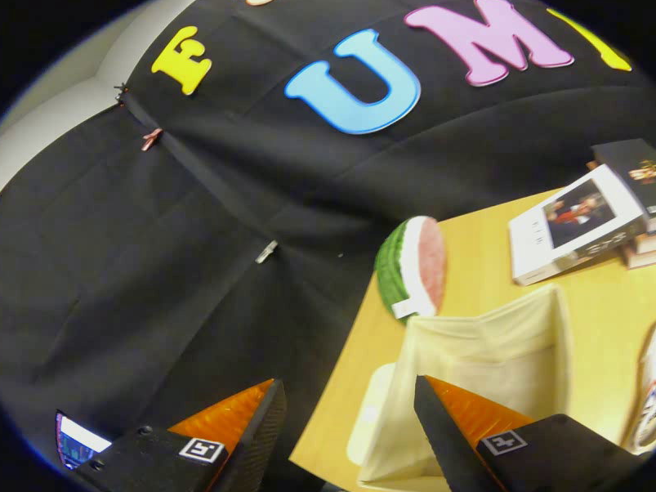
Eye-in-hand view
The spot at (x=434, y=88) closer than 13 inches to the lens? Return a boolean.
False
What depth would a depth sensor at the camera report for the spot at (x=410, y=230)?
Roughly 21.3 inches
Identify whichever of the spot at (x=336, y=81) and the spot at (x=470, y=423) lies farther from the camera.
The spot at (x=336, y=81)
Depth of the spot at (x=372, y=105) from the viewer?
Roughly 23.4 inches
